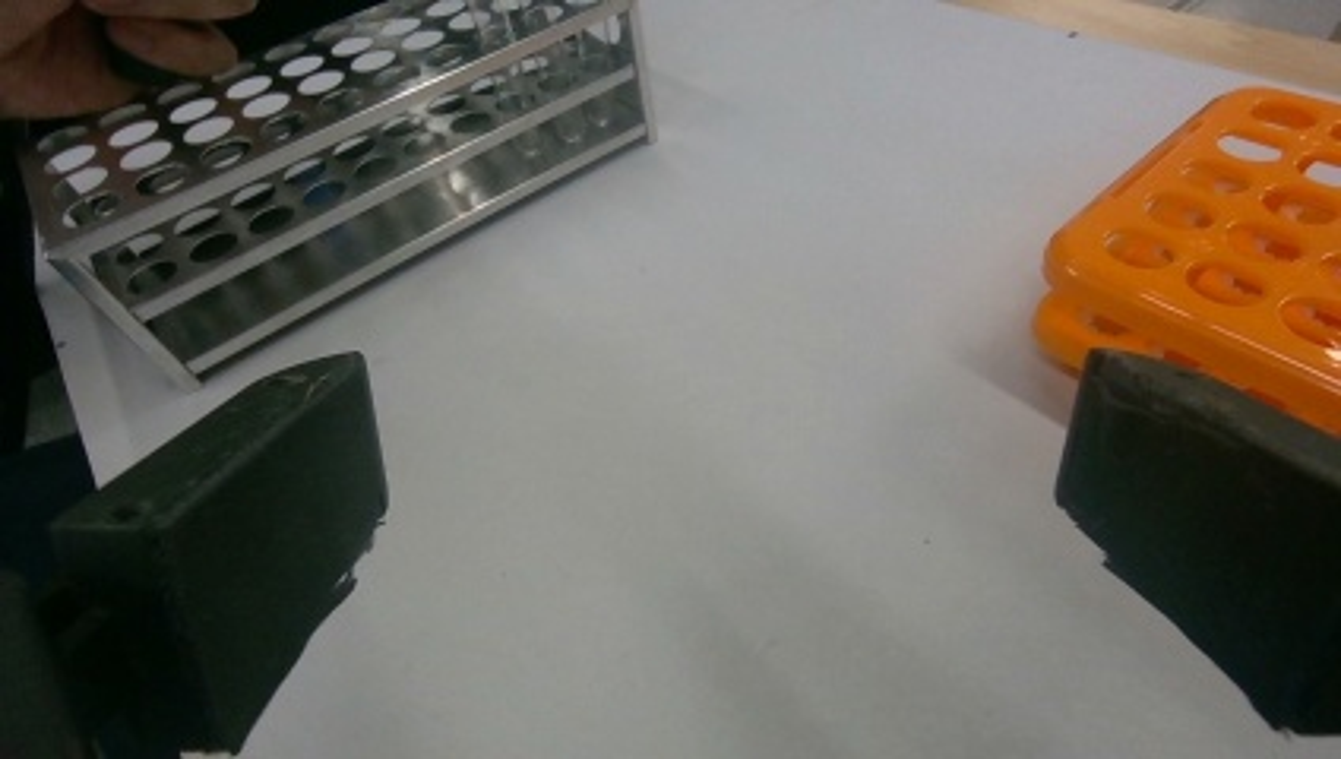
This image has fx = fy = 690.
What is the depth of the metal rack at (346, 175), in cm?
27.0
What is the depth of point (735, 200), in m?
0.314
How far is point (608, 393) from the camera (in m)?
0.248
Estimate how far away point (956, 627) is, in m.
0.179
